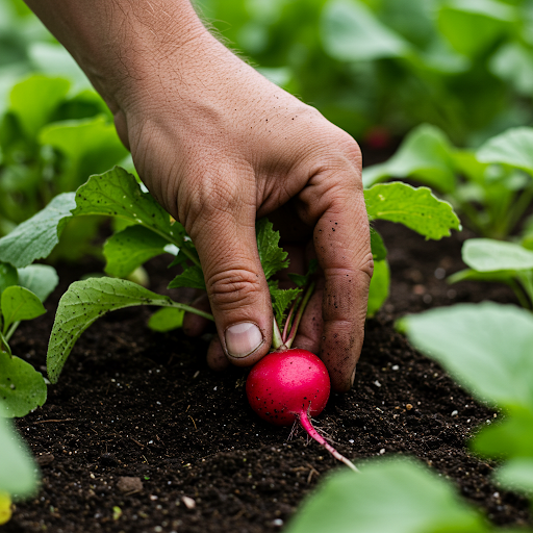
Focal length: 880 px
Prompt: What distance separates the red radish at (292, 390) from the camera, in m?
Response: 0.335 metres

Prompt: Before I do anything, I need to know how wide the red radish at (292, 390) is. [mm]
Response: 31 millimetres

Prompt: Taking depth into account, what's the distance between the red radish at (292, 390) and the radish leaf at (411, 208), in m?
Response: 0.095 metres

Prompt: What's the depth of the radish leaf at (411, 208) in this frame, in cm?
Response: 37.2 centimetres

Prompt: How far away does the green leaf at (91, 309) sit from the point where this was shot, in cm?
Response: 35.3 centimetres

